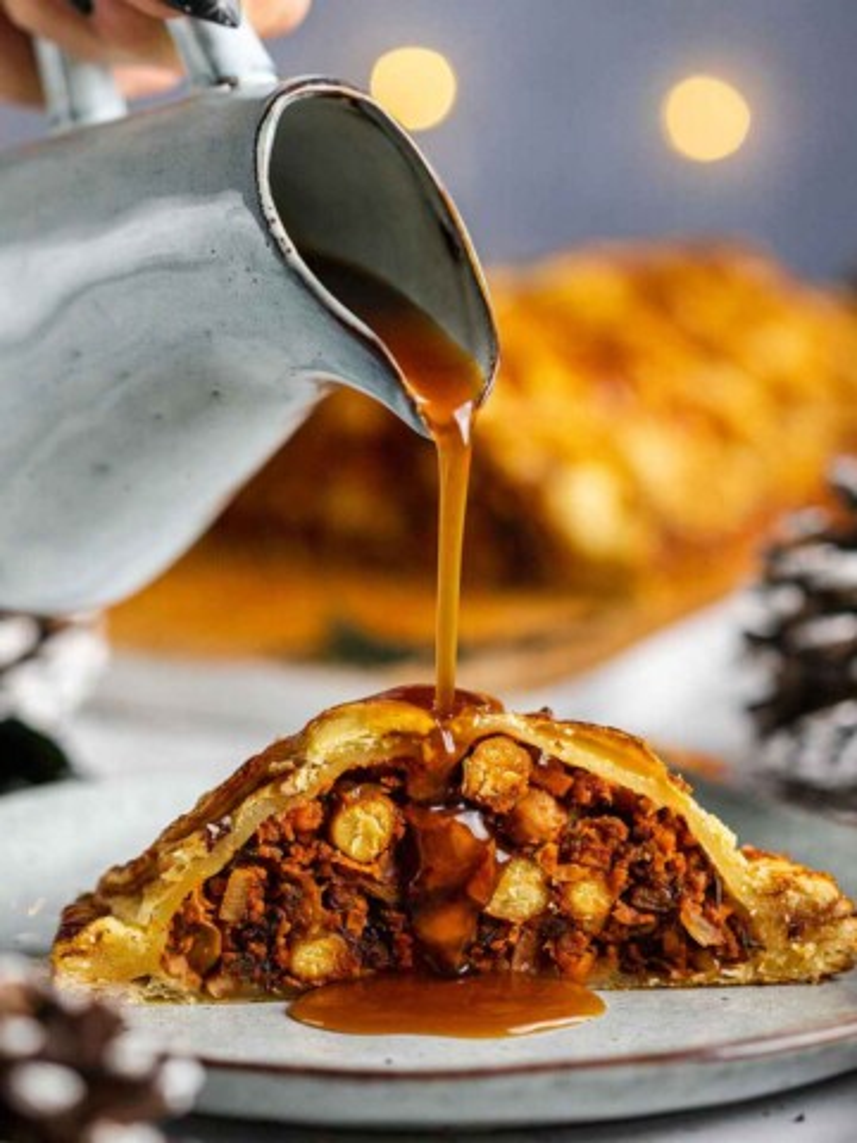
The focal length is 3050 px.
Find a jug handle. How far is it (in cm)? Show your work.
Location: (194, 51)
Edges: (44, 91), (265, 48)
Apparent size = sqrt((265 - 44)**2 + (91 - 48)**2) = 225 px
True size ~ 3.5 cm
Distance from the camera = focal length * true size / apparent size = 3050 * 3.5 / 225 = 47.4 cm
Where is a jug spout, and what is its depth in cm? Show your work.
Location: (370, 227)
Edges: (291, 84), (479, 401)
Apparent size = sqrt((479 - 291)**2 + (401 - 84)**2) = 369 px
True size ~ 5.7 cm
Distance from the camera = focal length * true size / apparent size = 3050 * 5.7 / 369 = 47.1 cm
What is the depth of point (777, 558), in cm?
64.9
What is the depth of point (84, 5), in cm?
50.4
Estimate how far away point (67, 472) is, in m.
0.493
